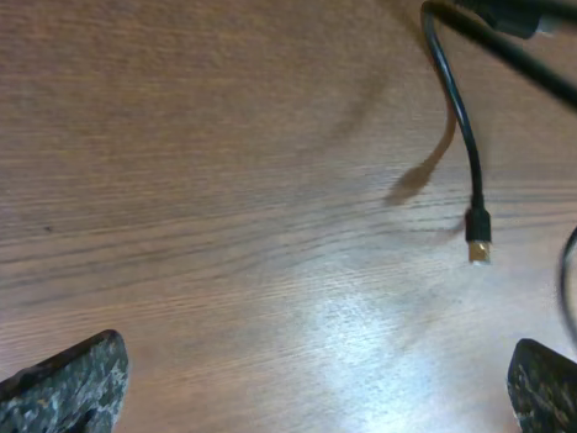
Operator: What's farther from the viewpoint: the point at 70,296 or the point at 520,98?
Robot: the point at 520,98
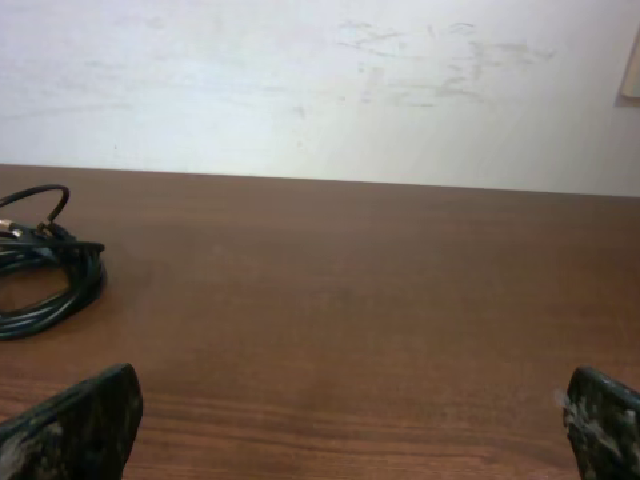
Operator: What's farther from the viewpoint: the point at 267,59 or the point at 226,172?
Robot: the point at 226,172
